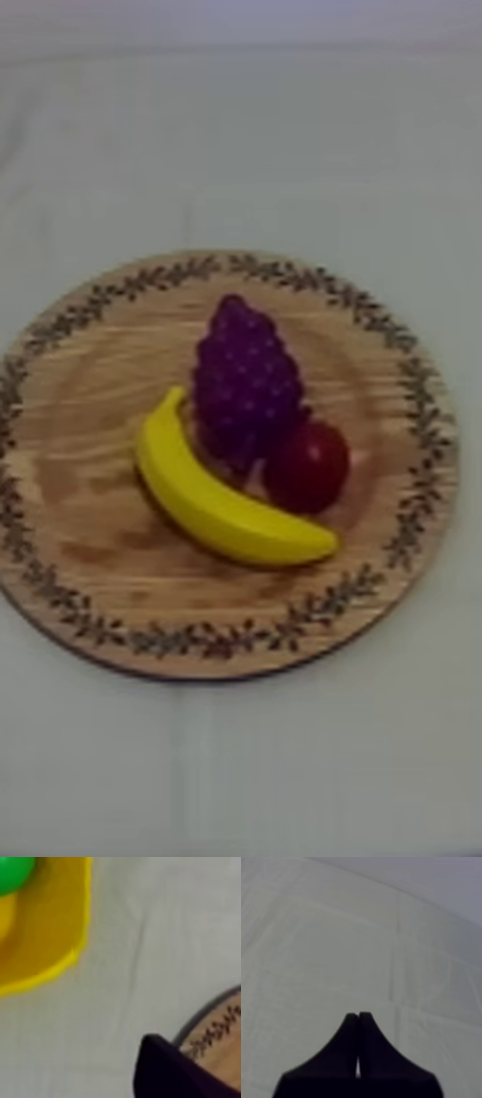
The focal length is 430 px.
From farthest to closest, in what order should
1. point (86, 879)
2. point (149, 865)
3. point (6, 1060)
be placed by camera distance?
point (149, 865)
point (6, 1060)
point (86, 879)

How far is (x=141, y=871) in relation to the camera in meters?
0.448

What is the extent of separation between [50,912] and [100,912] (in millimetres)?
90

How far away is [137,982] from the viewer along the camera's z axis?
0.441 m

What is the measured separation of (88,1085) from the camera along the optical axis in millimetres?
422

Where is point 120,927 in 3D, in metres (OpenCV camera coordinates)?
(0.000, -0.051, 0.438)

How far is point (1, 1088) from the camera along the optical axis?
396mm

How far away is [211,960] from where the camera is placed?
46.7 centimetres

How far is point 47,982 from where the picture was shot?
1.359 feet

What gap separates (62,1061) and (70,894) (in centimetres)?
17.2

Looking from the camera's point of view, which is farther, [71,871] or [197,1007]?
[197,1007]

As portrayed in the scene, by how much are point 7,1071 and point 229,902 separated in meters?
0.303

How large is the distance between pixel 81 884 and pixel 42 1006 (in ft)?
0.474

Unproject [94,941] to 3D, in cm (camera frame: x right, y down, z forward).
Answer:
(-2.6, -3.5, 43.0)

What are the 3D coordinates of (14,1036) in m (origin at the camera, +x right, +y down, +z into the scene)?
(-0.102, 0.057, 0.402)

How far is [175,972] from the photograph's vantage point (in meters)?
0.454

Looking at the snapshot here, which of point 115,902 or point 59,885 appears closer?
point 59,885

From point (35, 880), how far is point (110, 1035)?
169 millimetres

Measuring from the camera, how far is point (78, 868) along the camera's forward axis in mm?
320

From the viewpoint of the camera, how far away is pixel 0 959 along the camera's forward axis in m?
0.353

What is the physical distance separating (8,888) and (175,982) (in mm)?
202

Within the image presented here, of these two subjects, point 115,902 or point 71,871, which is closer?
point 71,871

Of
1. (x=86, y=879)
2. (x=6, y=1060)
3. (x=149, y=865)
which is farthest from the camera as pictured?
(x=149, y=865)
